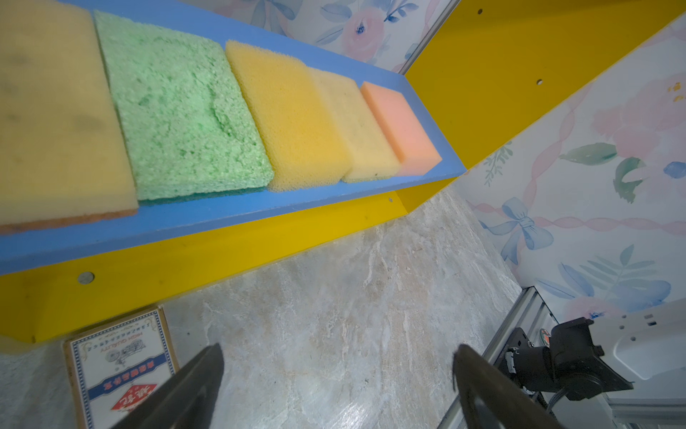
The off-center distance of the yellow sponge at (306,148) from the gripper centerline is 0.8 inches to the left.
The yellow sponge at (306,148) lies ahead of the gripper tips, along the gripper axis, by 4.4 inches.
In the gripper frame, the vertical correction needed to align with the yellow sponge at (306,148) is 2.1 inches up.
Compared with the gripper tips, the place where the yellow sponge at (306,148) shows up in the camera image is higher.
